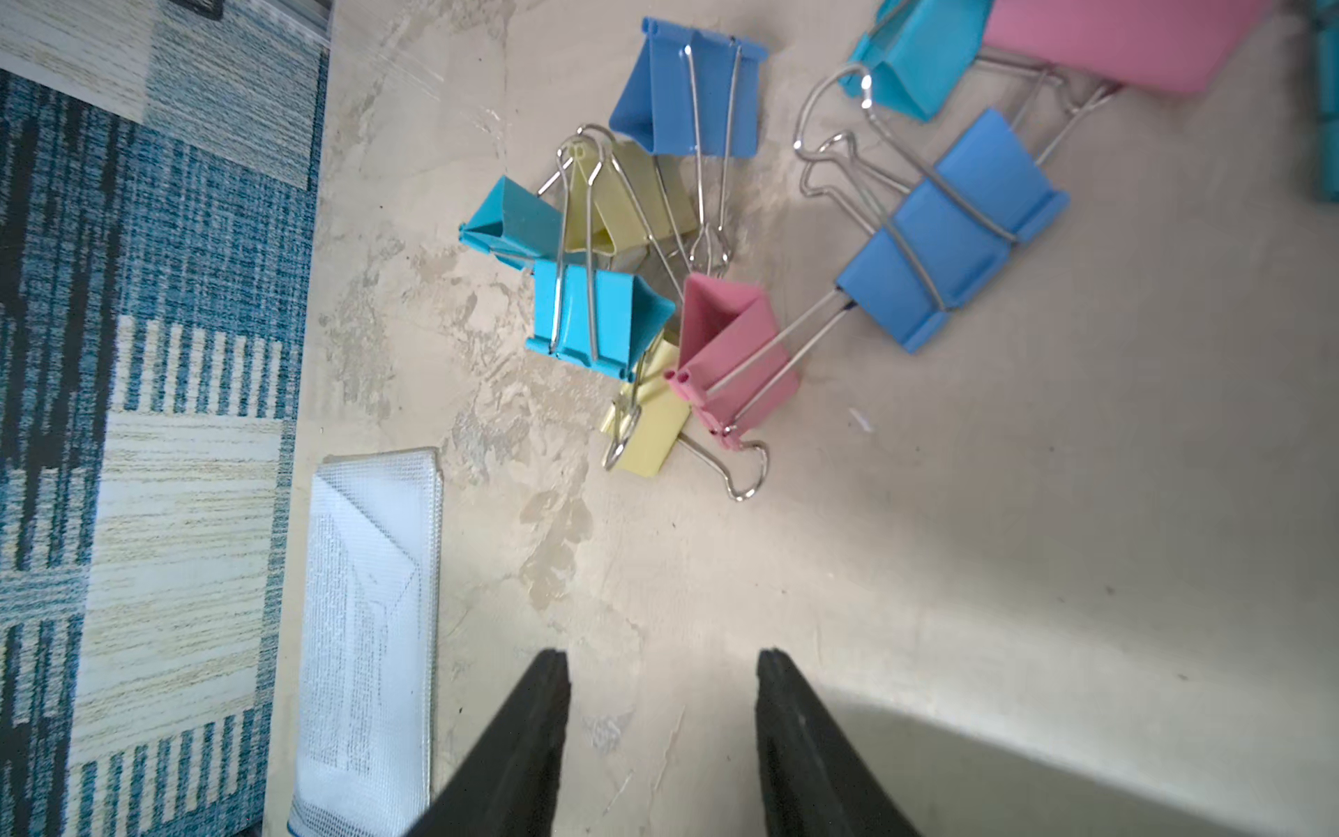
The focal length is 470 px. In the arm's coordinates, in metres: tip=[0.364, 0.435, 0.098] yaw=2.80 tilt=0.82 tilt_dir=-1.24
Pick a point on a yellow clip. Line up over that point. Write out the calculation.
Yellow clip: pixel (662, 420)
Going straight down, the gripper lands at: (793, 606)
Gap right in the image ≈ -0.044 m
Gap up in the image ≈ 0.061 m
Image right, in the arm's axes = (cos(yaw), sin(yaw)) = (cos(2.80), sin(2.80)) = (-0.942, 0.335)
Image up, in the arm's axes = (-sin(yaw), cos(yaw)) = (-0.335, -0.942)
Move = gap right · image right + gap up · image up = -0.044 · (-0.942, 0.335) + 0.061 · (-0.335, -0.942) = (0.021, -0.072) m
Goal = tip + move = (0.364, 0.435) + (0.021, -0.072) = (0.385, 0.363) m
Distance to move = √(0.021² + (-0.072)²) = 0.075 m
Lined up to begin with (within 0.02 m)? 0.075 ≥ 0.02, so no
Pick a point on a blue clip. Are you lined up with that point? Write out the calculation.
Blue clip: pixel (653, 111)
Going straight down, the gripper lands at: (793, 606)
Gap right in the image ≈ -0.019 m
Gap up in the image ≈ 0.143 m
Image right, in the arm's axes = (cos(yaw), sin(yaw)) = (cos(2.80), sin(2.80)) = (-0.942, 0.335)
Image up, in the arm's axes = (-sin(yaw), cos(yaw)) = (-0.335, -0.942)
Move = gap right · image right + gap up · image up = -0.019 · (-0.942, 0.335) + 0.143 · (-0.335, -0.942) = (-0.030, -0.141) m
Goal = tip + move = (0.364, 0.435) + (-0.030, -0.141) = (0.334, 0.294) m
Distance to move = √((-0.030)² + (-0.141)²) = 0.144 m
Lined up (within 0.02 m)? 0.144 ≥ 0.02, so no
